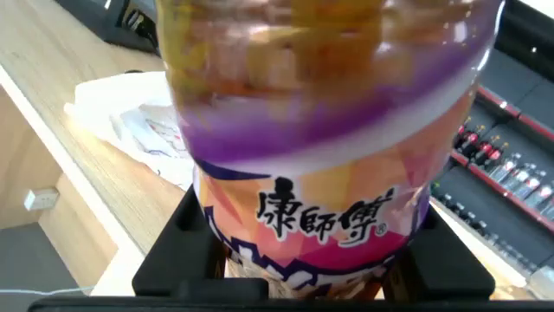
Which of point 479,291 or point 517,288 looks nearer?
point 479,291

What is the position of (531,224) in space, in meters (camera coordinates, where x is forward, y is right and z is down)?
(1.688, 1.527, 0.390)

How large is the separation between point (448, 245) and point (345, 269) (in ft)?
0.102

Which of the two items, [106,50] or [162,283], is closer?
[162,283]

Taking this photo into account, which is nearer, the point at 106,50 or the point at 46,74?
the point at 46,74

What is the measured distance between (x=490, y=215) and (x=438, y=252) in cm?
211.0

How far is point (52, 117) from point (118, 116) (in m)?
0.077

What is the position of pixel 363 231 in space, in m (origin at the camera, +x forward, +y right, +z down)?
(0.067, 0.021, 0.017)

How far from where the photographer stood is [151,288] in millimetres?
68

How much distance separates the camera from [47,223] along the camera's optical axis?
120.7 centimetres

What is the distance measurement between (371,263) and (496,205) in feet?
7.059

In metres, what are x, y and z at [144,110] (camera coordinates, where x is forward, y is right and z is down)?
(0.509, -0.225, -0.084)

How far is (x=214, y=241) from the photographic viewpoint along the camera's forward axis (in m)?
0.083

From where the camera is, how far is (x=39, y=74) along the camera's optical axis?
0.439 metres

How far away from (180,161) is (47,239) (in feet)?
3.848

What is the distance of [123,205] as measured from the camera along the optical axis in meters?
0.323

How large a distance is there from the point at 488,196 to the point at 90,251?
7.065 feet

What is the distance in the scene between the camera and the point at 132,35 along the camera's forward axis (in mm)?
819

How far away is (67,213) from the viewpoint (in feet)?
3.933

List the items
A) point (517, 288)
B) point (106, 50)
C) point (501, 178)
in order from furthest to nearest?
point (501, 178)
point (106, 50)
point (517, 288)

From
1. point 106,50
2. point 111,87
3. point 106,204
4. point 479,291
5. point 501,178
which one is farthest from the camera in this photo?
point 501,178

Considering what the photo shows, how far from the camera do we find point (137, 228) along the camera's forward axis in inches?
12.18

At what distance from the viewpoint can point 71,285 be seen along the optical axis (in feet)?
3.704
